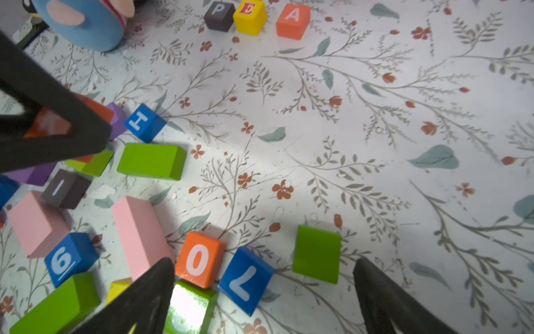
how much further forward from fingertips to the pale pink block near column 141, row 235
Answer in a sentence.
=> The pale pink block near column 141, row 235 is 1.6 inches ahead.
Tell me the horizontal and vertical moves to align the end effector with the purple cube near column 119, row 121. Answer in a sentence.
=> That's 6.3 inches to the left and 1.4 inches up.
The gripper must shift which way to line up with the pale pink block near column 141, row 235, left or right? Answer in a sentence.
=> That's left.
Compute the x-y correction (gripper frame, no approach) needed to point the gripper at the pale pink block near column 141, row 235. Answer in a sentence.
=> The in-plane displacement from the gripper axis to the pale pink block near column 141, row 235 amounts to 3.7 inches to the left and 0.8 inches down.
